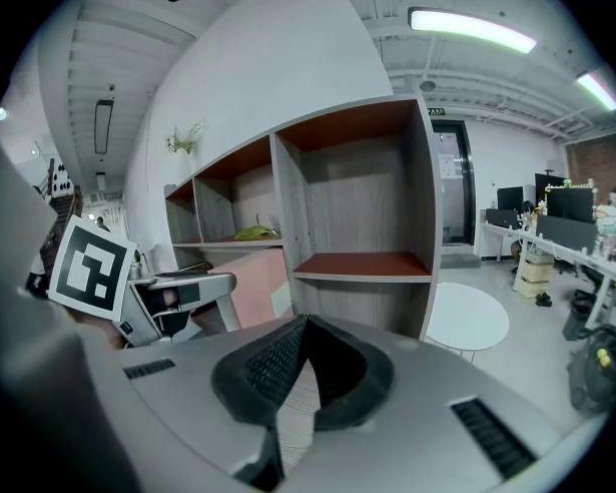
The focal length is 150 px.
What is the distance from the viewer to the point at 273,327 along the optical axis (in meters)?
0.09

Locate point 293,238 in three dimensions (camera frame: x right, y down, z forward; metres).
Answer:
(-0.028, -0.015, 0.303)

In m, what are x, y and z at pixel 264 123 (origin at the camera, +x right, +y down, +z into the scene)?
(-0.135, -0.380, 0.382)

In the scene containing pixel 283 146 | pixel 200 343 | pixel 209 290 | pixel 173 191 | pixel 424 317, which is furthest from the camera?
pixel 173 191

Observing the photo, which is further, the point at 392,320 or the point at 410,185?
the point at 392,320

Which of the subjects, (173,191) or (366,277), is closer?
(366,277)

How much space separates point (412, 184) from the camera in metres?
0.27

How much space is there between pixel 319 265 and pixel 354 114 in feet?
0.95

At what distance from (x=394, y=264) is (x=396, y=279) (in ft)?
0.19

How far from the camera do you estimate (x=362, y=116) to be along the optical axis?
0.651 ft

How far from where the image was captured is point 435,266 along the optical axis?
184 mm

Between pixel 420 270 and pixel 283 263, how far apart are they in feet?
0.82

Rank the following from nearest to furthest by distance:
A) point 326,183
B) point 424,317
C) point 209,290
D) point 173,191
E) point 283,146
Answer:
point 209,290
point 424,317
point 283,146
point 326,183
point 173,191

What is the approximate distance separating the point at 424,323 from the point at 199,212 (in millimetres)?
607

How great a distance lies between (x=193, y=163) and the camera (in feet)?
1.89

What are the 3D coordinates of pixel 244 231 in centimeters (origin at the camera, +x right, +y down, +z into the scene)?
(-16.2, -3.7, 37.1)

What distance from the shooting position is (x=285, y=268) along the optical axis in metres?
0.30

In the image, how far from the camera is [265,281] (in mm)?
250

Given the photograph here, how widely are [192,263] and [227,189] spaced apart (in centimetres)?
41.7

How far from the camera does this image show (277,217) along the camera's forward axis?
0.44m

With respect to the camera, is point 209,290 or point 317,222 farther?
point 317,222

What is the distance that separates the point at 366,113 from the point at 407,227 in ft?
0.80

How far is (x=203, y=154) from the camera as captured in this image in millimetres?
533
